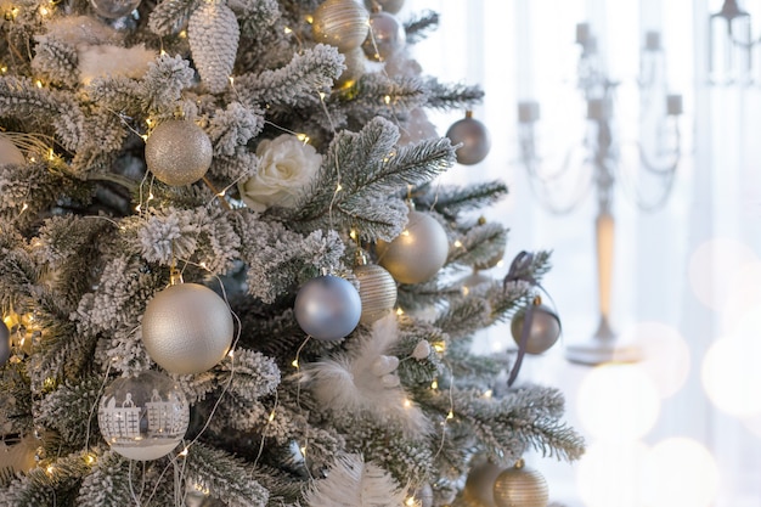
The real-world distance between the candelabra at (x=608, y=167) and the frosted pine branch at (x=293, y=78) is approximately 1.57 m.
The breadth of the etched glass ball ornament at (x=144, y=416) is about 0.10 m.
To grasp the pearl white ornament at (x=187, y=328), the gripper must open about 0.09 m.
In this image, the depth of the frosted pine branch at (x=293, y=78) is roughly 1.32 m.
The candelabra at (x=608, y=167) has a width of 0.35 m.
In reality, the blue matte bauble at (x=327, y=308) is 0.07 m wide.
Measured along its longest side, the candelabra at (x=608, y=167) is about 0.78 m.
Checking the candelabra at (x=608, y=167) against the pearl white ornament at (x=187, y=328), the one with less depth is the pearl white ornament.
